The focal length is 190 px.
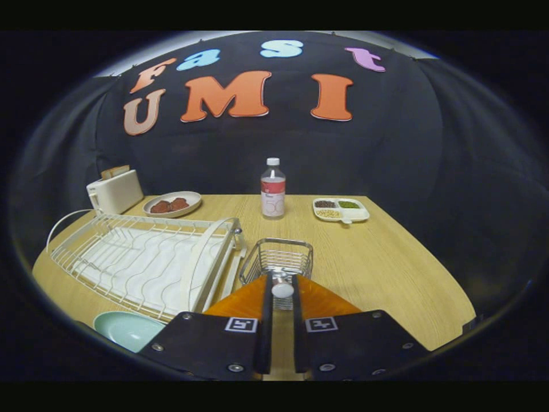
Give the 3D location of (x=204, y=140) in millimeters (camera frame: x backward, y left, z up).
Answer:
(-629, 261, 283)

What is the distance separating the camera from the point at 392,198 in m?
0.683

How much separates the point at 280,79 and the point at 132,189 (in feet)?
2.289

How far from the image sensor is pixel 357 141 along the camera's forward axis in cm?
61.6

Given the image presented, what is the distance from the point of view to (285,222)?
0.461 meters

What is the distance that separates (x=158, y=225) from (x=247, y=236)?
0.841ft

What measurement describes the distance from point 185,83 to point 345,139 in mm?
677

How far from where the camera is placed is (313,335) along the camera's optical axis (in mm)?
59

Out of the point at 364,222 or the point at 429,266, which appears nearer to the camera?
the point at 429,266

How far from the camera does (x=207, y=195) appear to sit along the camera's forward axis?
2.037ft

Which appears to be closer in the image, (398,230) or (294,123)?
(398,230)

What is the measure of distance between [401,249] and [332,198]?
0.927 feet

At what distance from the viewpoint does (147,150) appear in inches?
24.98

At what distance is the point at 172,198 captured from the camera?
59.1cm

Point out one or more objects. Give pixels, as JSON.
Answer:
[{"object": "white toaster", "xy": [114, 191]}, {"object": "clear bottle", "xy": [273, 189]}, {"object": "pale green plate", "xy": [126, 330]}, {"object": "spoon", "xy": [282, 289]}, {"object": "small wire basket", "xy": [277, 257]}, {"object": "white wire dish rack", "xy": [146, 263]}]

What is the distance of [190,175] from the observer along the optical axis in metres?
0.677

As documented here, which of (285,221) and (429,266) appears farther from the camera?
(285,221)

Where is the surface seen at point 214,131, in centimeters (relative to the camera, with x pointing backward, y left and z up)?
(-61.6, 22.1, 31.6)
